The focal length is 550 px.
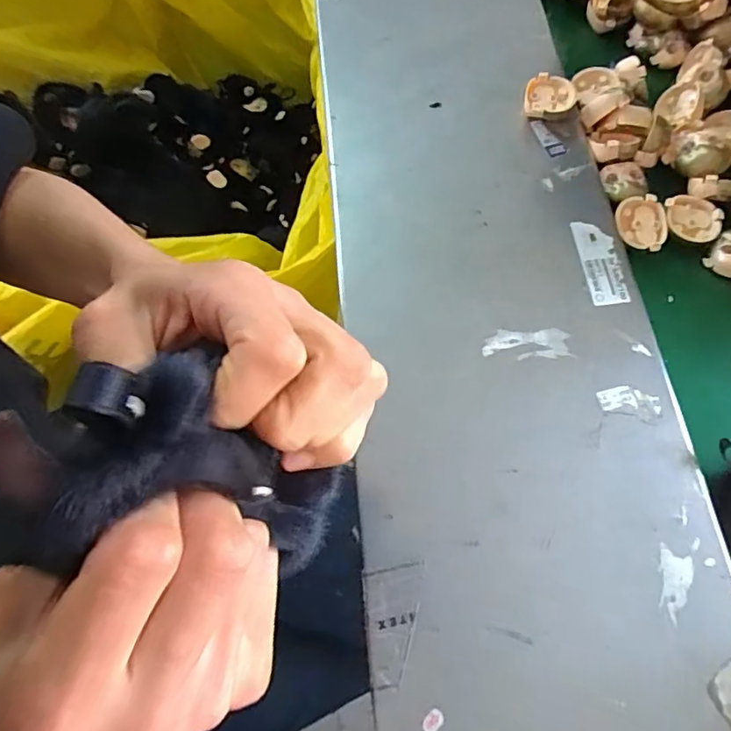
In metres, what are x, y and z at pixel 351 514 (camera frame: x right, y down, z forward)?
(-0.005, 0.113, 0.457)

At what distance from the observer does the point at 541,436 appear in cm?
39.1

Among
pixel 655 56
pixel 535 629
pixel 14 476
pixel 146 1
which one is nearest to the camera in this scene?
pixel 14 476

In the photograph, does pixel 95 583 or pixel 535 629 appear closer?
pixel 95 583

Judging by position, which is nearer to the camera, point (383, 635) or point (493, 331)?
point (383, 635)

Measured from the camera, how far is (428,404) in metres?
0.41

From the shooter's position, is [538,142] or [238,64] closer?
[538,142]

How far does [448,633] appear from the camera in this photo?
14.21 inches

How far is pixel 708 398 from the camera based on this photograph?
42.7 cm

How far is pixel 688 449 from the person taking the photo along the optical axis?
1.249ft

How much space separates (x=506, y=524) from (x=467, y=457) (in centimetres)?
5.1

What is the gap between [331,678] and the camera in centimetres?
50.6

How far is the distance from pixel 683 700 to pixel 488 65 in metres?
0.53

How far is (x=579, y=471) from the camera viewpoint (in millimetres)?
380

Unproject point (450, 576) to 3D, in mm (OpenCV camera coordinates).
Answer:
(58, 132, 371)

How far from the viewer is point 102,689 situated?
6.79 inches

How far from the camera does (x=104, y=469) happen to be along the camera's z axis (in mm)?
160

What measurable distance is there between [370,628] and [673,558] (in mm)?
200

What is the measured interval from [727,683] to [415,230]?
37.3 cm

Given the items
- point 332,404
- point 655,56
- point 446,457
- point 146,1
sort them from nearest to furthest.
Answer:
point 332,404
point 446,457
point 655,56
point 146,1

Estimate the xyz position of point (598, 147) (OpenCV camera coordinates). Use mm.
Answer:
(214, -199, 461)

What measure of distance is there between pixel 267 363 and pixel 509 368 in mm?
270

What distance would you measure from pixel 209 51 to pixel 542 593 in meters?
0.93
